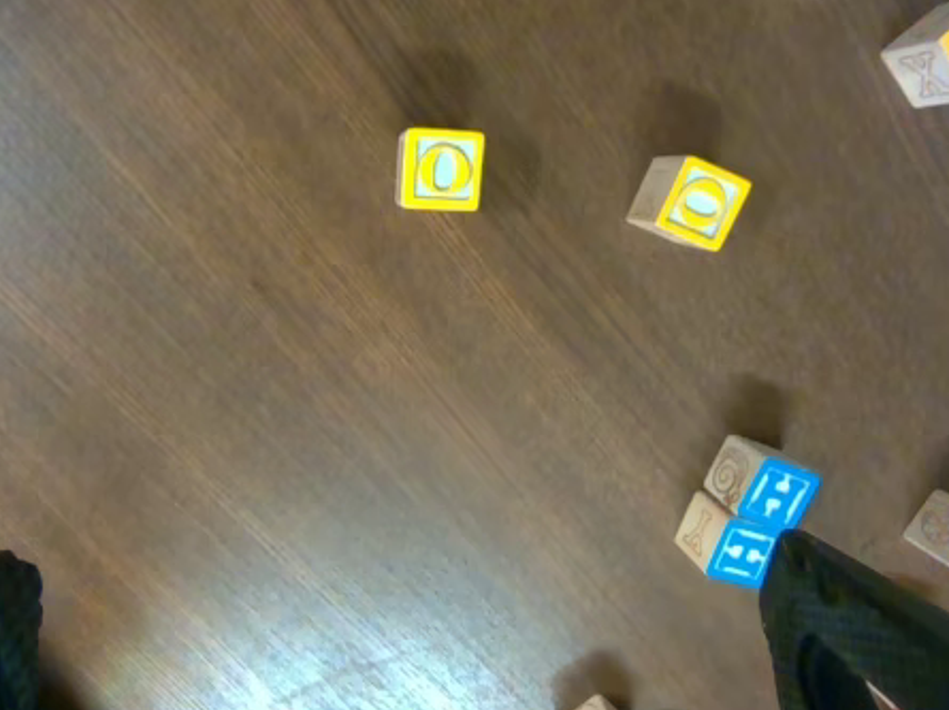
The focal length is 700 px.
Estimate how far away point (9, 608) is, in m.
0.083
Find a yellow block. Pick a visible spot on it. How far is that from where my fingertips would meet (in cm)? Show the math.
Where the fingertips would meet: pixel (373, 589), depth ≈ 9.5 cm
Yellow block: pixel (438, 152), depth ≈ 26.7 cm
Forward = object depth - fingertip depth = 26.7 - 9.5 = 17.2 cm
Right of the fingertips ≈ 2.3 cm
Down from the fingertips ≈ -10.8 cm
Straight-line distance = sqrt(forward^2 + right^2 + down^2) = sqrt(17.2^2 + 2.3^2 + (-10.8)^2) = 20.4 cm
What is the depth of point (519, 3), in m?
0.286
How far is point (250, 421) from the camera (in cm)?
31.8
